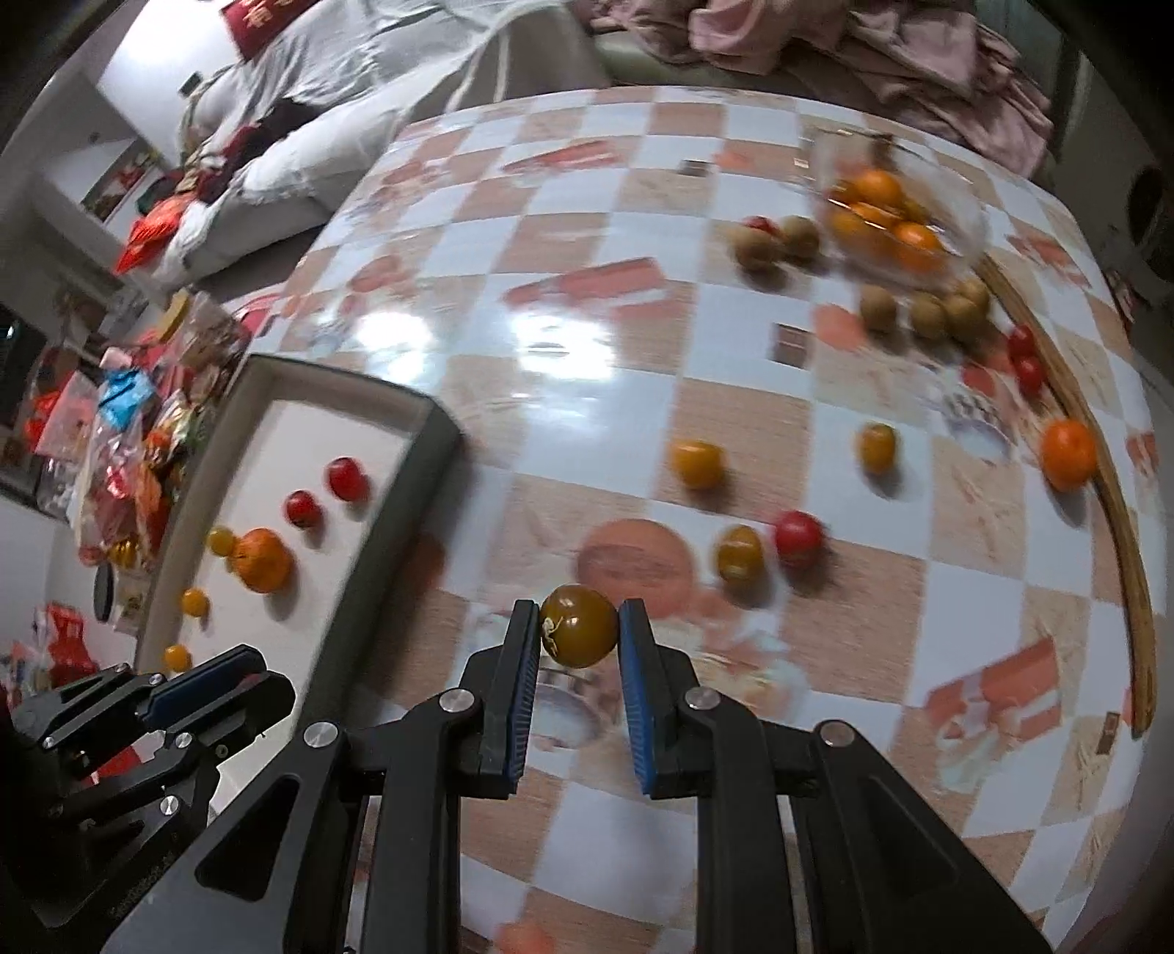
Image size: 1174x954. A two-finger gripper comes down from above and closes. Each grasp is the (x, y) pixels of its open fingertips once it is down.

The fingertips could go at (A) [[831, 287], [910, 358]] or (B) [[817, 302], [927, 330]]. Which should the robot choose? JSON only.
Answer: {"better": "A", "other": "blocked"}

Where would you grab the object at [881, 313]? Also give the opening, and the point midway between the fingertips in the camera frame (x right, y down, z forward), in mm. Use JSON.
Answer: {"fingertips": [[851, 349], [892, 292]], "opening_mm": 58, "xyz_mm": [157, -96, 186]}

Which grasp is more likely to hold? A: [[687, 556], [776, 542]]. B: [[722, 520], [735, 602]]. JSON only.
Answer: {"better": "B", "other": "blocked"}

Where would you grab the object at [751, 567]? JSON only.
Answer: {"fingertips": [[734, 638], [738, 484]]}

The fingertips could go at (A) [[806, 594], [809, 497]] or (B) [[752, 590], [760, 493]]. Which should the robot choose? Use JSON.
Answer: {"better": "A", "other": "slips"}

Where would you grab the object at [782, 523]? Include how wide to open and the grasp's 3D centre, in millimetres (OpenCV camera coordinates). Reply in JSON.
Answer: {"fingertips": [[787, 492], [797, 597]], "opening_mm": 44, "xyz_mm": [88, 17, 168]}

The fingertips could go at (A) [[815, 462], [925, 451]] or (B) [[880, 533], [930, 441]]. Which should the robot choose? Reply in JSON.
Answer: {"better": "A", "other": "misses"}

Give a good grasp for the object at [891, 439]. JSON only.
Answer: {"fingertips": [[840, 421], [903, 487]]}

